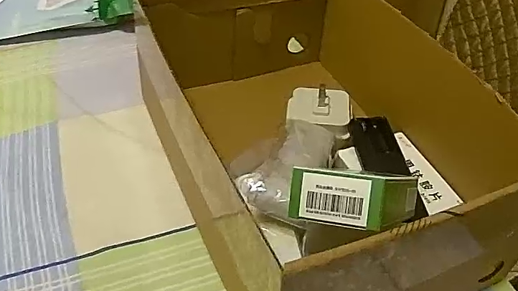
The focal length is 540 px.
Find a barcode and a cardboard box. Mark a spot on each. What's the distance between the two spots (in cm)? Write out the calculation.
Barcode: pixel (339, 205), depth ≈ 29.8 cm
Cardboard box: pixel (227, 46), depth ≈ 54.1 cm
Difference in the image plane ≈ 17.2 cm
Depth difference = 54.1 − 29.8 = 24.3 cm
Distance = √(difference in the image plane² + depth difference²) = √(17.2² + 24.3²) = 29.8 cm
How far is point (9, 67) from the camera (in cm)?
56.4
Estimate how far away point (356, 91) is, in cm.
55.1
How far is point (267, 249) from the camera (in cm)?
25.3
